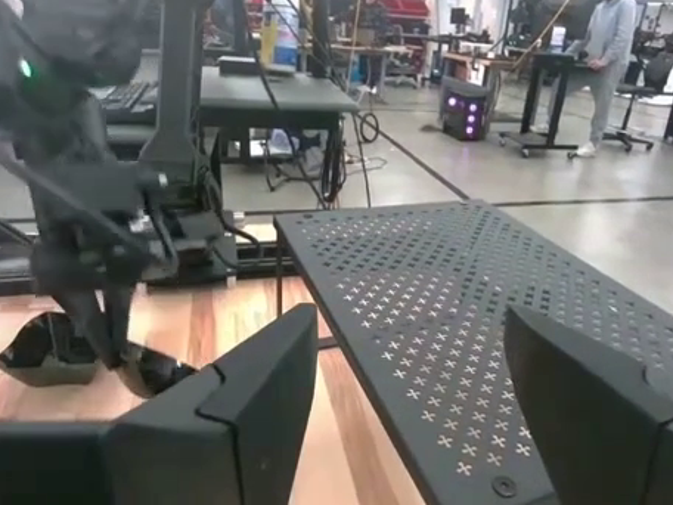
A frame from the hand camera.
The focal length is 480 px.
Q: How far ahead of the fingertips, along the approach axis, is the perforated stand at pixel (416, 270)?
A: 9.7 inches
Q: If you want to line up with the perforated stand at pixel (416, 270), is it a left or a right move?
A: right
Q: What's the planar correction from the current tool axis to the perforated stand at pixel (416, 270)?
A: right 1.1 inches / down 3.9 inches
